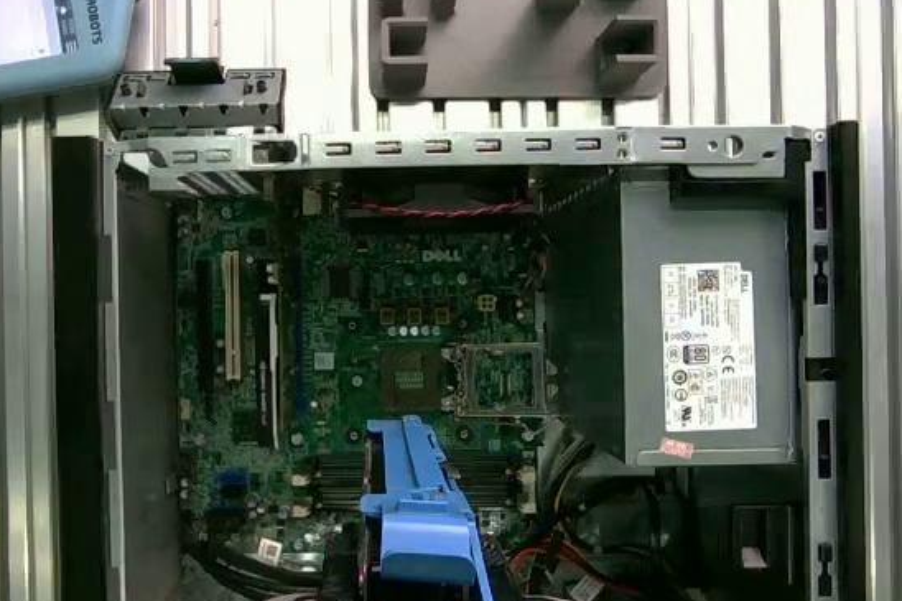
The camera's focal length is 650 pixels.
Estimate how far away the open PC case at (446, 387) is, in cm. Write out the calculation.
Actual span ≈ 34.9 cm
Opposite edges: (57, 375), (839, 401)
Span in pixels = sqrt((839 - 57)^2 + (401 - 375)^2) = 782 px
Distance = focal length * actual span / span in pixels = 650 * 34.9 / 782 = 29.0 cm
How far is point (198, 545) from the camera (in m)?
0.409
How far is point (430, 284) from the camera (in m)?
0.441
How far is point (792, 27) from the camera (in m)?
0.455
